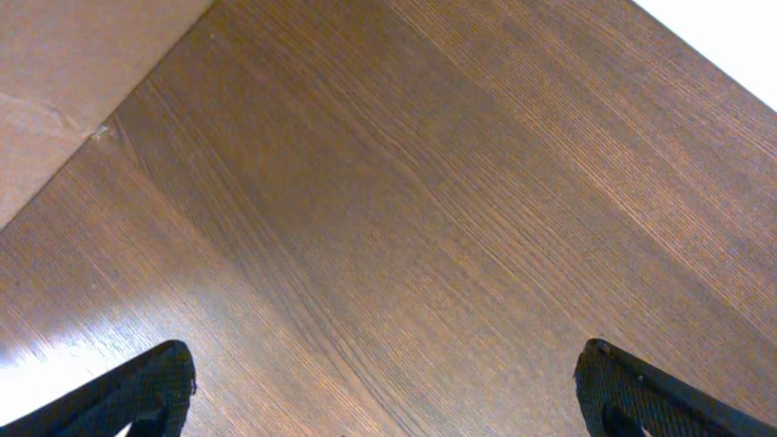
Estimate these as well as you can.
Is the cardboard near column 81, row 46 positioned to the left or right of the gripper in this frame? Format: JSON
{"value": "left"}

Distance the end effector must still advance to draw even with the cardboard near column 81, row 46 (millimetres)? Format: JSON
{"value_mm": 290}

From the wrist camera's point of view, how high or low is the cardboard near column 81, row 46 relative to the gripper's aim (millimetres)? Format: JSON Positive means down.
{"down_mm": -58}

